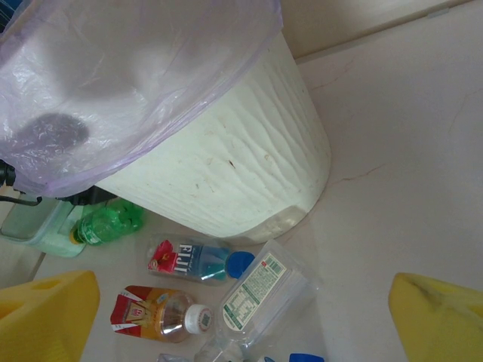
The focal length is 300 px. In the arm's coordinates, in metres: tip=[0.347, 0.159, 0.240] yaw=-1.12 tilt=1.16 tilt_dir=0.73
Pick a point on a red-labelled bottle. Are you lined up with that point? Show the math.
Red-labelled bottle: at (155, 313)
Where the gripper would land if lowered straight down: (381, 350)
Error right in the image ≈ -0.221 m
Error up in the image ≈ 0.040 m
Image right, in the arm's axes = (cos(yaw), sin(yaw)) = (cos(-1.12), sin(-1.12)) = (0.436, -0.900)
Image up, in the arm's axes = (-sin(yaw), cos(yaw)) = (0.900, 0.436)
Move = error right × image right + error up × image up = -0.221 × (0.436, -0.900) + 0.040 × (0.900, 0.436) = (-0.060, 0.216) m
Target = tip + move = (0.347, 0.159) + (-0.060, 0.216) = (0.287, 0.375) m
Distance to move = √((-0.060)² + 0.216²) = 0.224 m
Lined up (within 0.02 m)? 0.224 ≥ 0.02, so no
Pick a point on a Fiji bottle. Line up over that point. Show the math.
Fiji bottle: at (192, 259)
Where the gripper would land if lowered straight down: (381, 350)
Error right in the image ≈ -0.173 m
Error up in the image ≈ 0.095 m
Image right, in the arm's axes = (cos(yaw), sin(yaw)) = (cos(-1.12), sin(-1.12)) = (0.436, -0.900)
Image up, in the arm's axes = (-sin(yaw), cos(yaw)) = (0.900, 0.436)
Move = error right × image right + error up × image up = -0.173 × (0.436, -0.900) + 0.095 × (0.900, 0.436) = (0.010, 0.197) m
Target = tip + move = (0.347, 0.159) + (0.010, 0.197) = (0.357, 0.356) m
Distance to move = √(0.010² + 0.197²) = 0.197 m
Lined up before the move (within 0.02 m)? 0.197 ≥ 0.02, so no
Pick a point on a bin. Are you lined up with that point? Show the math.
Bin: at (219, 173)
Where the gripper would land if lowered straight down: (381, 350)
Error right in the image ≈ -0.065 m
Error up in the image ≈ 0.112 m
Image right, in the arm's axes = (cos(yaw), sin(yaw)) = (cos(-1.12), sin(-1.12)) = (0.436, -0.900)
Image up, in the arm's axes = (-sin(yaw), cos(yaw)) = (0.900, 0.436)
Move = error right × image right + error up × image up = -0.065 × (0.436, -0.900) + 0.112 × (0.900, 0.436) = (0.072, 0.107) m
Target = tip + move = (0.347, 0.159) + (0.072, 0.107) = (0.419, 0.266) m
Distance to move = √(0.072² + 0.107²) = 0.129 m
Lined up (within 0.02 m)? 0.129 ≥ 0.02, so no
